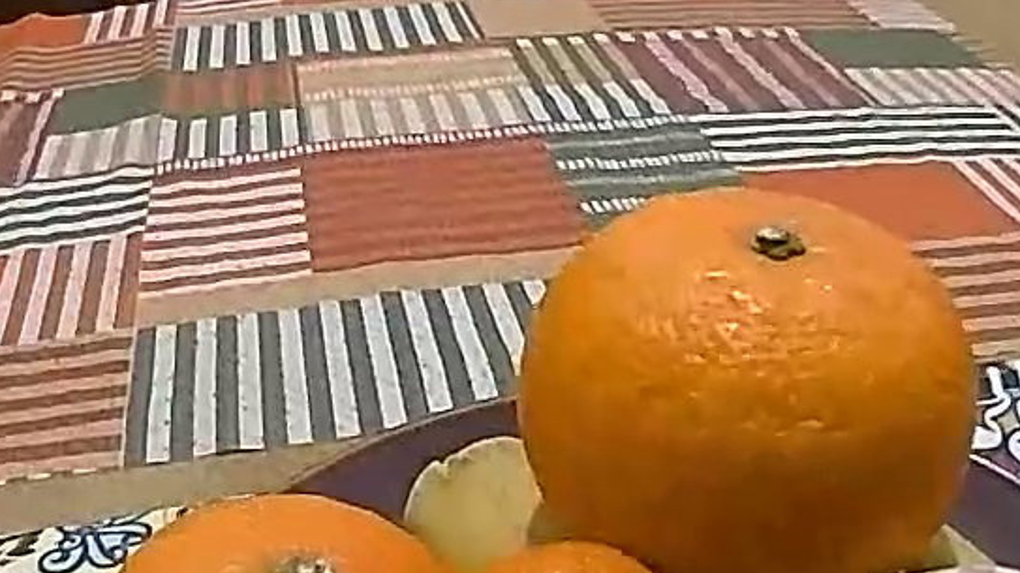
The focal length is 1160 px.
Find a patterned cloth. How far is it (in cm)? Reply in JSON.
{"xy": [218, 224], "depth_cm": 75.0}
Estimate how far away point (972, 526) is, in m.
0.220
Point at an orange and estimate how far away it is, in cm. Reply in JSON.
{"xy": [750, 378], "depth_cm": 14.2}
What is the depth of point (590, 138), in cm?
86.1
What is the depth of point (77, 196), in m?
0.783
